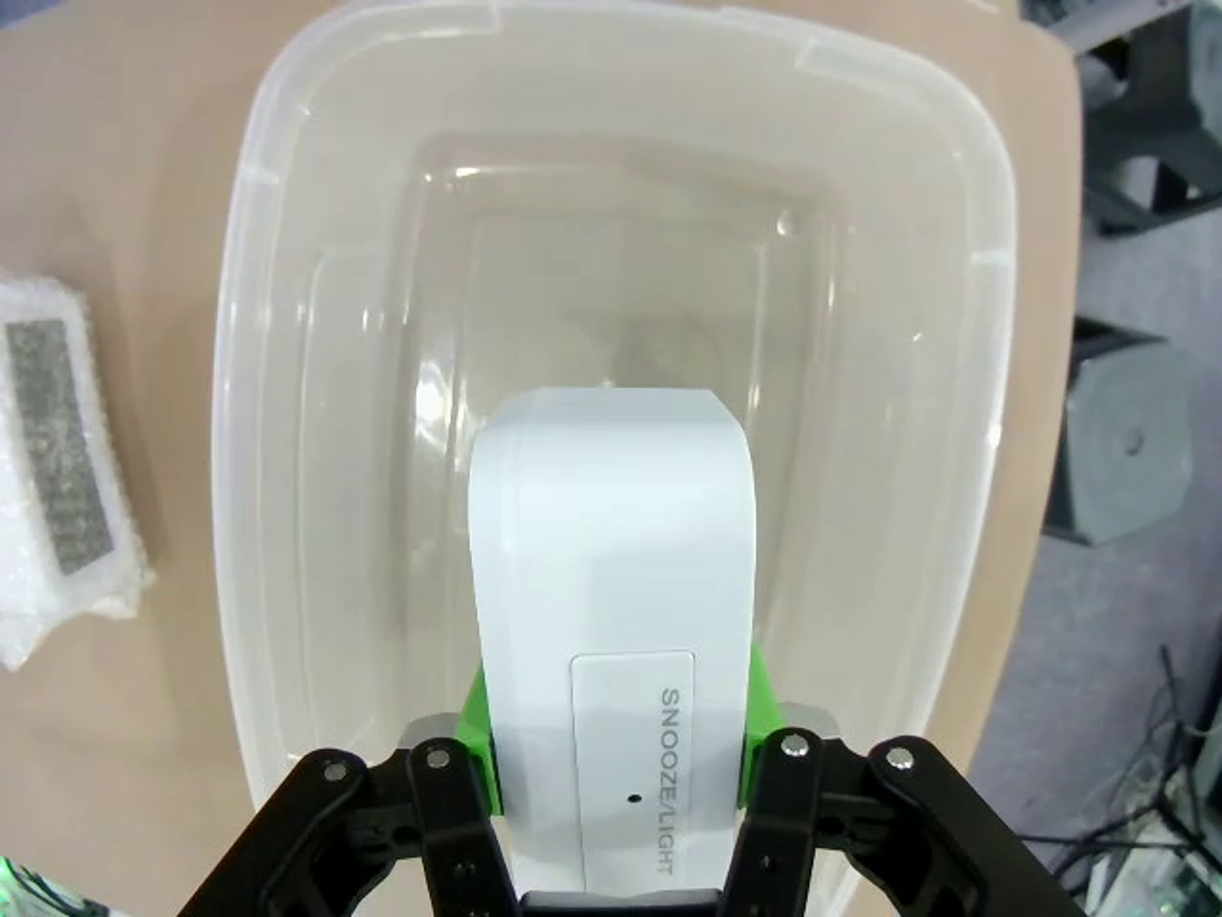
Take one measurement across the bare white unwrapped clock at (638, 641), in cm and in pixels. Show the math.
Actual size ≈ 4.7 cm
Endpoints: (480, 641), (751, 641)
Apparent size = 751 - 480 = 271 px
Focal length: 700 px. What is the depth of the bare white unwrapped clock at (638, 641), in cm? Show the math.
Depth = focal length × actual size / apparent size = 700 × 4.7 / 271 = 12.1 cm
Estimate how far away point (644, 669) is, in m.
0.117
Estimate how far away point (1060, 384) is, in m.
0.278
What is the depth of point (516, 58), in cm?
16.2
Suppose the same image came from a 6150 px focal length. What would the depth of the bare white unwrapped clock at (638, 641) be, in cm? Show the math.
Depth = focal length × actual size / apparent size = 6150 × 4.7 / 271 = 106.7 cm
